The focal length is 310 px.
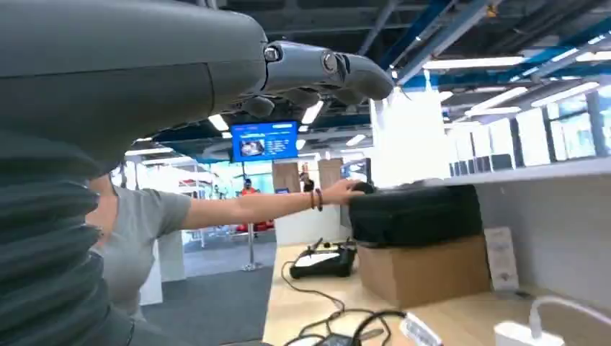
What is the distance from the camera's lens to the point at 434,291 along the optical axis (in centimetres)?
63.3

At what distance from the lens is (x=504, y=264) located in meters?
0.647

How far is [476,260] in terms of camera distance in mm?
652

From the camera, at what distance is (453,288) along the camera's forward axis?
25.25 inches

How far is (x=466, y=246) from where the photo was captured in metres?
0.648

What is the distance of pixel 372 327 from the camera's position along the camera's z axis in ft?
1.810

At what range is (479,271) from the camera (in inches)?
25.72

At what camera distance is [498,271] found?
64.7 centimetres

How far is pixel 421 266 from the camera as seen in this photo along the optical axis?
0.628 metres
